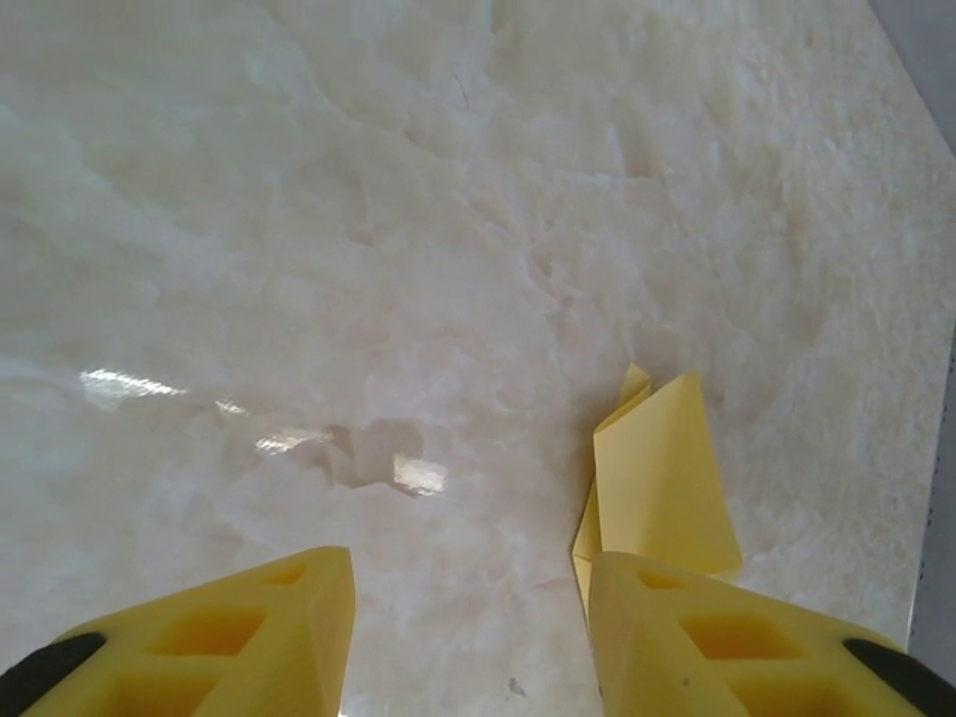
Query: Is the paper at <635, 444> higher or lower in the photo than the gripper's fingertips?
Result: higher
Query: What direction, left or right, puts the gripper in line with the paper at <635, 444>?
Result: right
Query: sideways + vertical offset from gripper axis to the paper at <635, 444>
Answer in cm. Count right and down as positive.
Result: [7.1, 7.3]
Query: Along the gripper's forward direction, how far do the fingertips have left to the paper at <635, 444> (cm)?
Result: 14.7
